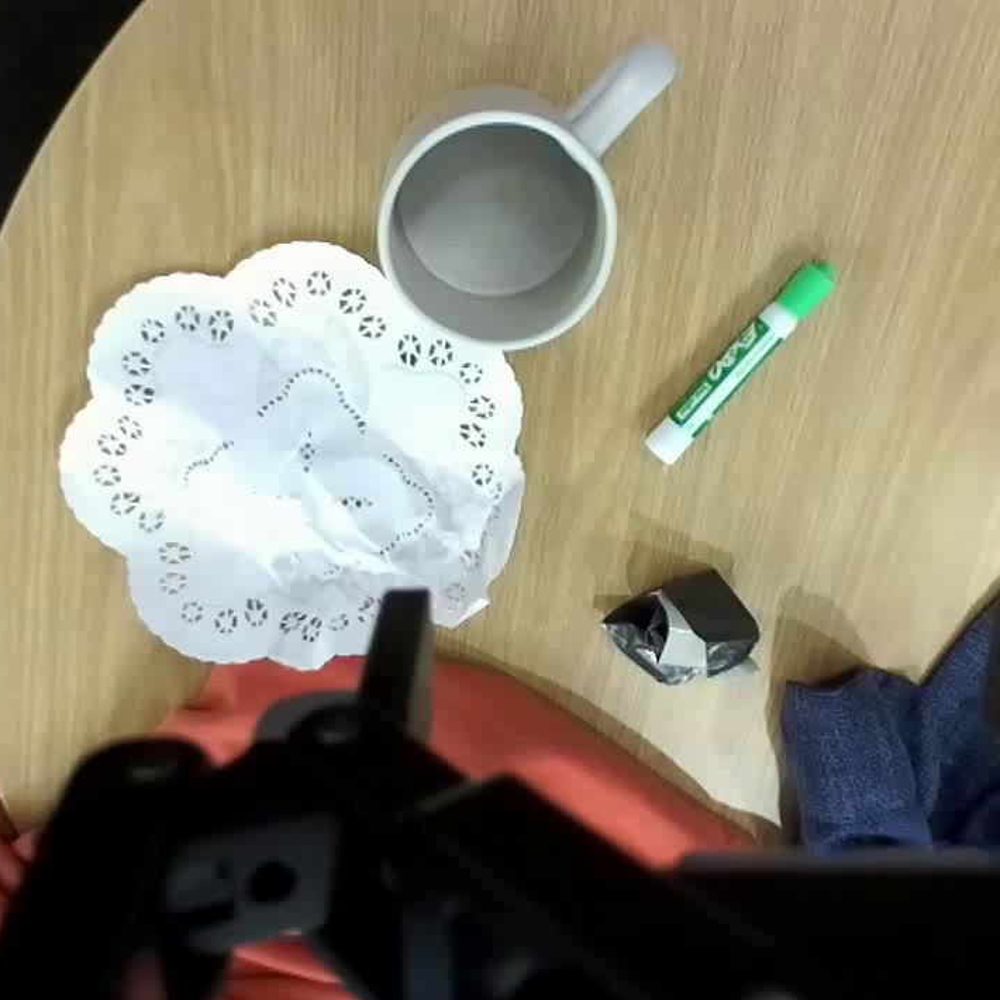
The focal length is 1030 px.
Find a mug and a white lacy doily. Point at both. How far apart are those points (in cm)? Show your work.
Mug: pixel (492, 219), depth ~ 46.5 cm
White lacy doily: pixel (292, 466), depth ~ 50.7 cm
Gap across the image ~ 14.8 cm
Depth gap = 50.7 - 46.5 = 4.2 cm
Straight-line distance = sqrt(gap across the image**2 + depth gap**2) = sqrt(14.8**2 + 4.2**2) = 15.4 cm
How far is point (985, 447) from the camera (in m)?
0.52
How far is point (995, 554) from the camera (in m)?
0.55
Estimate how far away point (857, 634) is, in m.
0.57
